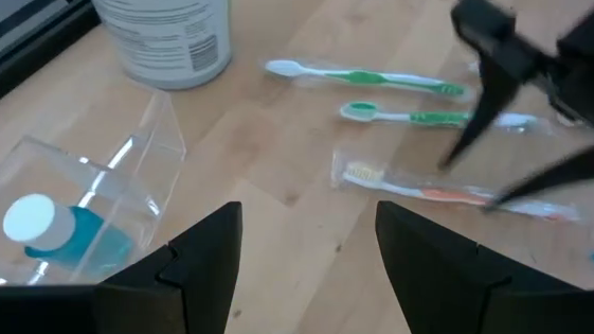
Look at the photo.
(1) What is the fingertip distance to the toothbrush near 286,68 (inches)?
Solution: 9.0
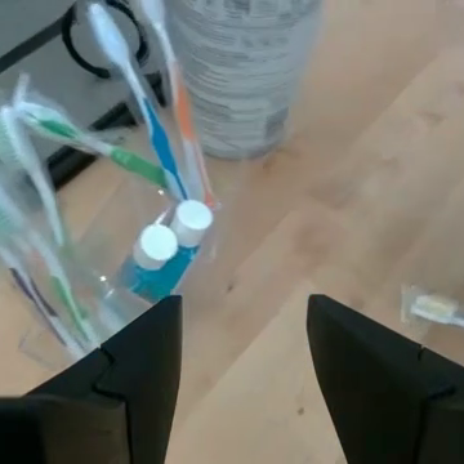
(2) What is the fingertip distance to the toothbrush near 111,39 (inches)?
Solution: 7.1
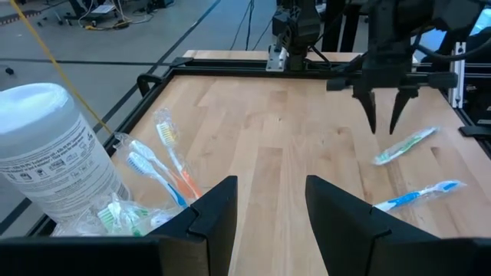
(3) What is the fingertip distance to the toothbrush near 447,186 (inches)?
Solution: 16.9
